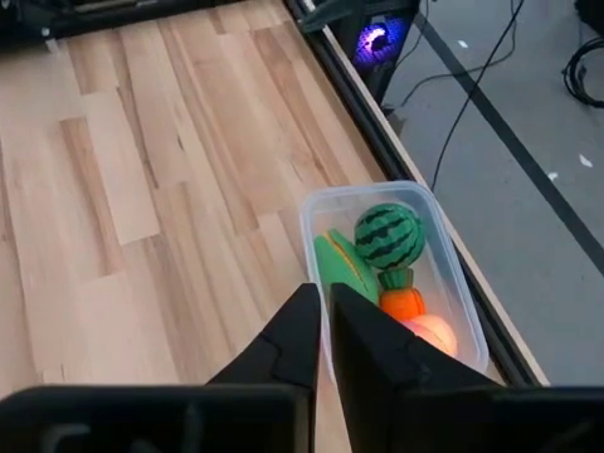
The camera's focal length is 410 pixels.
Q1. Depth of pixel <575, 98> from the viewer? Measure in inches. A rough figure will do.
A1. 69

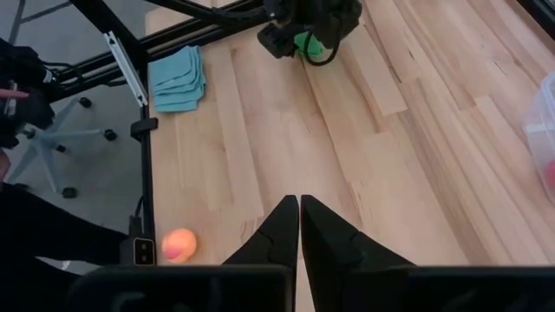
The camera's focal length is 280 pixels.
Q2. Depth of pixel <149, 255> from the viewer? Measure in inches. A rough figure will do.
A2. 18

